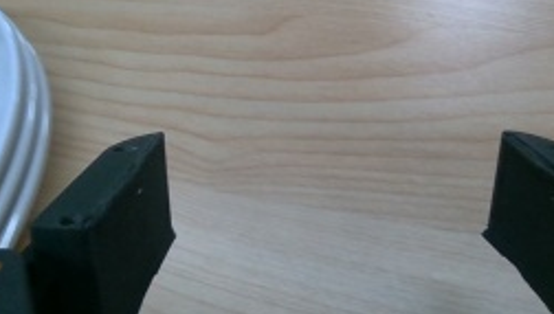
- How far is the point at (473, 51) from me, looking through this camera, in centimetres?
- 17.2 centimetres.
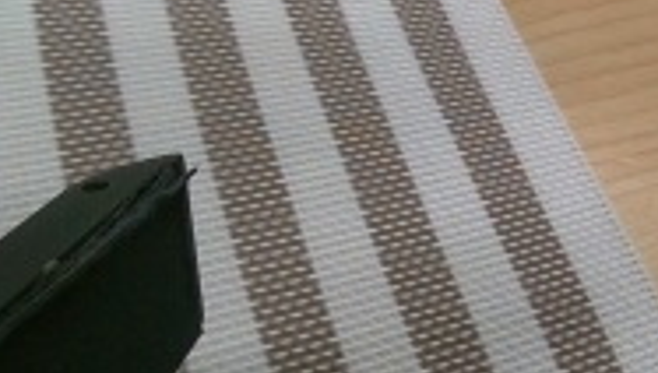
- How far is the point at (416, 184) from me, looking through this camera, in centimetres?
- 14.3 centimetres.
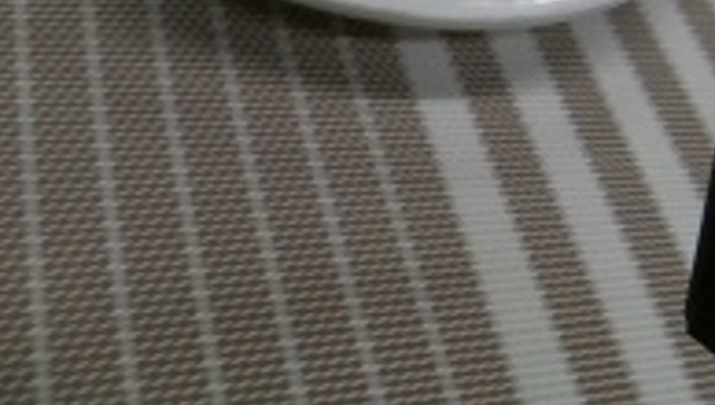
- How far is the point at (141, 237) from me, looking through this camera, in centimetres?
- 13.0 centimetres.
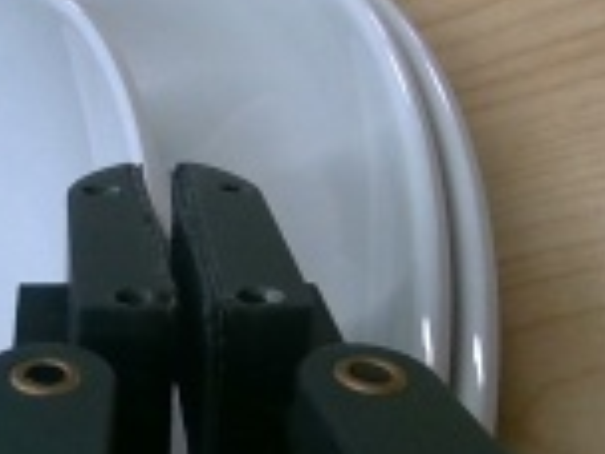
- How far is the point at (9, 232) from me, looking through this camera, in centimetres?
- 19.2 centimetres.
